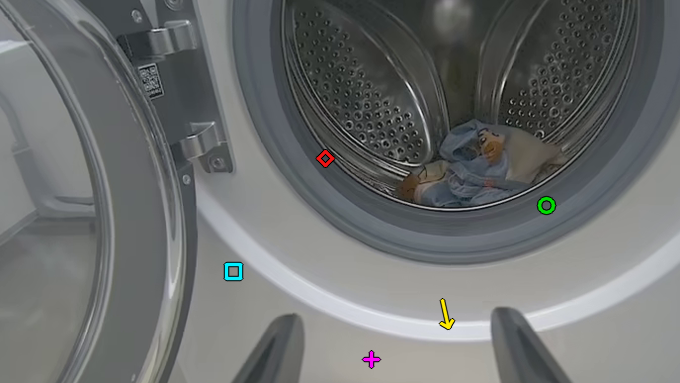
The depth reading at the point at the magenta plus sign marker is 47.5 centimetres.
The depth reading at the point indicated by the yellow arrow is 45.5 centimetres.
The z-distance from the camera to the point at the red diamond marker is 43.3 centimetres.
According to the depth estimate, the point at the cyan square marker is 45.9 centimetres from the camera.
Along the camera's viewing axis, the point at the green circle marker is 40.6 centimetres out.
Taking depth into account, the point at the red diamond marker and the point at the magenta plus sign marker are 20.7 centimetres apart.
